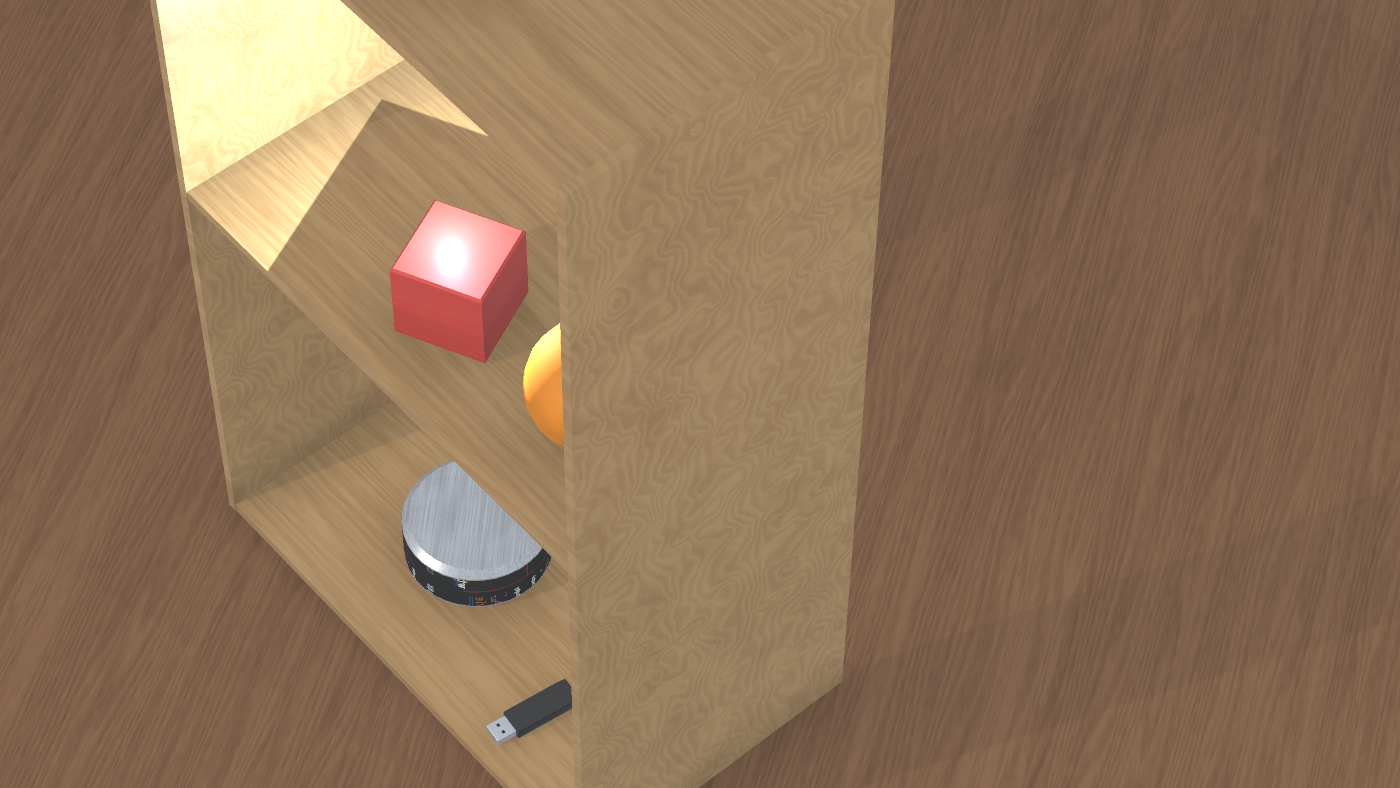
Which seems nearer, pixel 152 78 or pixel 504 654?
pixel 504 654

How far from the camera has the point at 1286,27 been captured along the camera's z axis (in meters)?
2.340

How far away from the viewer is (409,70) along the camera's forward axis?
1.929 m

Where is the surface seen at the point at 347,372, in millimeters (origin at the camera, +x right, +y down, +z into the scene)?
(-202, -12, 2090)

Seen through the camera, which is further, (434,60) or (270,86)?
(270,86)

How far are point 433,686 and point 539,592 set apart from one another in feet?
0.280

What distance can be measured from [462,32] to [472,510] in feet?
1.747

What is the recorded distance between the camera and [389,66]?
1.928 meters

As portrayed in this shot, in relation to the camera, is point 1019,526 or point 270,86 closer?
point 270,86

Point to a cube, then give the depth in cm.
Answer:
[459, 281], 177.9 cm

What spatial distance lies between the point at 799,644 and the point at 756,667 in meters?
0.032

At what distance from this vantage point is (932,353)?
7.143ft

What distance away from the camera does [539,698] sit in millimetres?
2011

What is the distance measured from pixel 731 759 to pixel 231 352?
353 mm

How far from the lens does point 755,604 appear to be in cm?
189.4

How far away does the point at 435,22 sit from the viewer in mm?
1573

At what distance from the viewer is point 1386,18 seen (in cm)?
234.6

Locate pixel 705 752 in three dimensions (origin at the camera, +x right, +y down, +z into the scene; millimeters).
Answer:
(3, 193, 1970)
